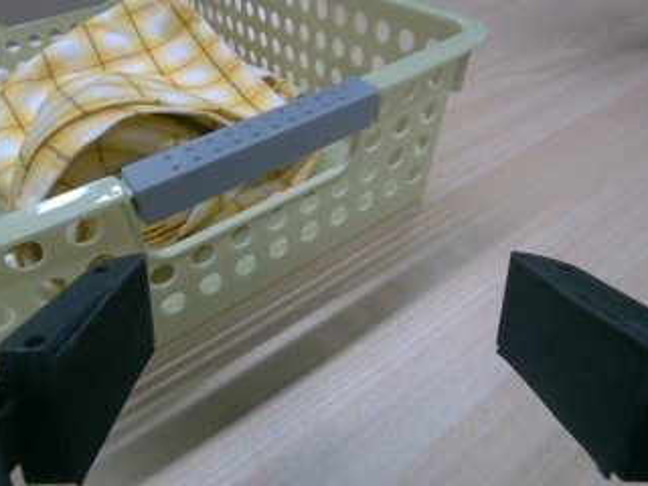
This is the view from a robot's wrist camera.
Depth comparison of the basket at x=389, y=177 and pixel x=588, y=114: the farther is pixel x=588, y=114.
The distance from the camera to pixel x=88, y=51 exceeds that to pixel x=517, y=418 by 111 mm.
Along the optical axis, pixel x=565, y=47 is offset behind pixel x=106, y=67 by 97 mm.
